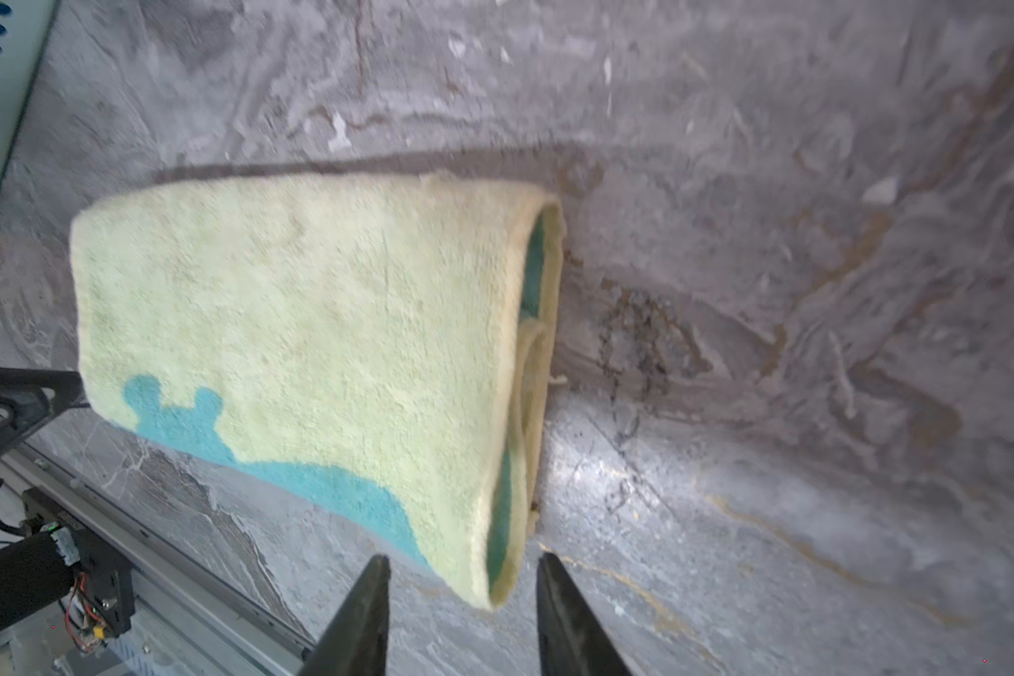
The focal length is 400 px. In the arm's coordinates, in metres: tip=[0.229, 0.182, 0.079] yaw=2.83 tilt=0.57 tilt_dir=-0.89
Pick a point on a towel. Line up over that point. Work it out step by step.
Towel: pixel (317, 324)
Where the gripper would land: (512, 504)
Error right in the picture: about -0.085 m
Error up in the picture: about 0.048 m
Picture right, in the arm's axes = (cos(yaw), sin(yaw)) = (cos(2.83), sin(2.83)) = (-0.952, 0.307)
Picture up, in the arm's axes = (-sin(yaw), cos(yaw)) = (-0.307, -0.952)
Move = error right * picture right + error up * picture up = -0.085 * (-0.952, 0.307) + 0.048 * (-0.307, -0.952) = (0.066, -0.072) m
Target = tip + move = (0.229, 0.182) + (0.066, -0.072) = (0.295, 0.110) m
Distance to move = sqrt(0.066^2 + (-0.072)^2) = 0.098 m
Lined up to begin with (within 0.02 m)? 0.098 >= 0.02, so no
